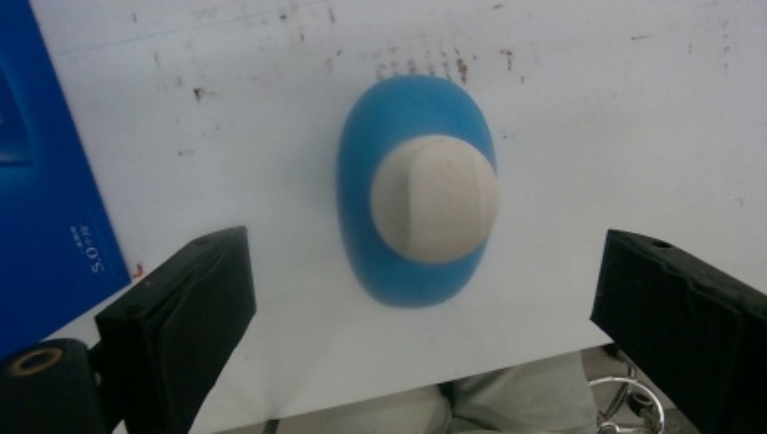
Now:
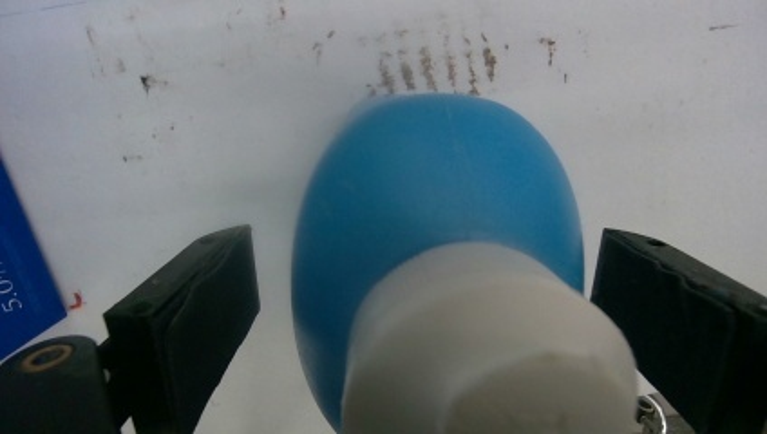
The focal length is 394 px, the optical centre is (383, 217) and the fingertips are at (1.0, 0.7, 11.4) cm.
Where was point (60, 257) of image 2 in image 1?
[127, 234]
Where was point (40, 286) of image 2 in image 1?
[113, 256]
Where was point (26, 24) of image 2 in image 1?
[108, 53]
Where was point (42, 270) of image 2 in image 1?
[114, 244]
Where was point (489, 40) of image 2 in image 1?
[461, 53]
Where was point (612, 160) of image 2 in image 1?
[565, 144]
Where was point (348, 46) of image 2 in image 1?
[352, 60]
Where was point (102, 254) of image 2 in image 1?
[160, 231]
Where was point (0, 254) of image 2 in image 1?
[89, 227]
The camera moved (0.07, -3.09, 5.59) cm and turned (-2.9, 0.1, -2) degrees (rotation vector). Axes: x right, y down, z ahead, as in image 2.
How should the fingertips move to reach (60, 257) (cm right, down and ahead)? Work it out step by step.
In image 1: (127, 234)
Lens distortion: small
With the camera's turn undone = (127, 234) rotated by (2.9, -0.1, 2) degrees = (126, 205)
Parallax in x = 126 − 60 = 66 px
Pixels from centre = 126 − 383 = -257 px
Depth = (focal length × move right − pixels from centre × move ahead) / parallax = (394 × 0.07 − (-257) × 5.59) / 66 = (27.58 − (-1436.63)) / 66 = 1464.21 / 66 = 22.2 cm
Right of the camera ≈ -18.4 cm
Down from the camera ≈ 2.3 cm
From the fingertips = (right, down, depth) − fingertips = (-18.4, 2.3, 22.2) − (1.0, 0.7, 11.4) = (-19.4, 1.6, 10.8) cm
Is that point where the fingertips would close? no
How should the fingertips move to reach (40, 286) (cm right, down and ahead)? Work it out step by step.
In image 1: (113, 256)
Lens distortion: small
With the camera's turn undone = (113, 256) rotated by (2.9, -0.1, 2) degrees = (112, 227)
Parallax in x = 112 − 40 = 72 px
Pixels from centre = 112 − 383 = -271 px
Depth = (focal length × move right − pixels from centre × move ahead) / parallax = (394 × 0.07 − (-271) × 5.59) / 72 = (27.58 − (-1514.89)) / 72 = 1542.47 / 72 = 21.4 cm
Right of the camera ≈ -18.9 cm
Down from the camera ≈ 3.8 cm
From the fingertips = (right, down, depth) − fingertips = (-18.9, 3.8, 21.4) − (1.0, 0.7, 11.4) = (-19.9, 3.1, 10.0) cm
Is that point where the fingertips would close? no
